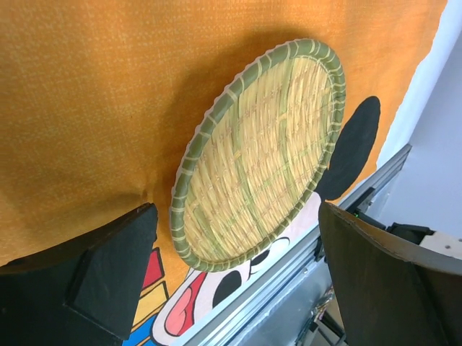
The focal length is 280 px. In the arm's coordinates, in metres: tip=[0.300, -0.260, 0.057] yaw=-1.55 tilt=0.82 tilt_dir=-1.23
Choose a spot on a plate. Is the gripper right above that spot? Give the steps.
Plate: at (260, 155)
Where the gripper would land: (200, 184)
Gap right in the picture ≈ 0.061 m
Gap up in the picture ≈ -0.010 m, after correcting for the viewing angle (in raw pixels, the point is above the landing spot)
Picture right, in the arm's axes = (cos(yaw), sin(yaw)) = (cos(-1.55), sin(-1.55)) = (0.021, -1.000)
Picture up, in the arm's axes = (-sin(yaw), cos(yaw)) = (1.000, 0.021)
Move = gap right · picture right + gap up · picture up = 0.061 · (0.021, -1.000) + (-0.010) · (1.000, 0.021) = (-0.009, -0.061) m
Goal = tip + move = (0.300, -0.260) + (-0.009, -0.061) = (0.291, -0.321) m
Length of the move = √((-0.009)² + (-0.061)²) = 0.062 m
Lined up (within 0.02 m)? 0.062 ≥ 0.02, so no
